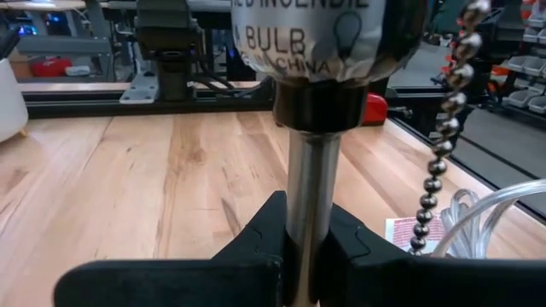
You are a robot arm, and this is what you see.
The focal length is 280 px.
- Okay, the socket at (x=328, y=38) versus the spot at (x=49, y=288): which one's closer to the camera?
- The socket at (x=328, y=38)
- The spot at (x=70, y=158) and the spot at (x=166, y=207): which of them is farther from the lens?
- The spot at (x=70, y=158)
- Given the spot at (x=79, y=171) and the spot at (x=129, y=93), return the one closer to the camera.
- The spot at (x=79, y=171)
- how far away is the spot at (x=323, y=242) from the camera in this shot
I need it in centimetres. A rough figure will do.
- 7 cm
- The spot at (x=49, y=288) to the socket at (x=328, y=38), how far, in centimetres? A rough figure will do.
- 24 cm
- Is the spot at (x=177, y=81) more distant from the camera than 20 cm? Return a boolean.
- True
